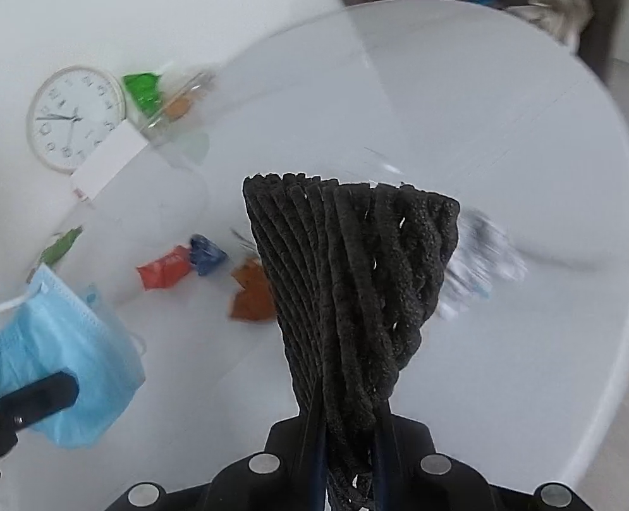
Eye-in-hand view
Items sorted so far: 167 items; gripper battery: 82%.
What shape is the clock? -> Round
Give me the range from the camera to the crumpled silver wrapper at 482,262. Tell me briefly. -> Approximately 22 cm.
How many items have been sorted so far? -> So far, 167 items have been sorted.
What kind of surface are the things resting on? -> They are on a smooth white tabletop with a curved edge.
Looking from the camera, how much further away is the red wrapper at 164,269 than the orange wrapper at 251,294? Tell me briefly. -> Estimated 8 cm.
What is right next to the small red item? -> A small dark blue item
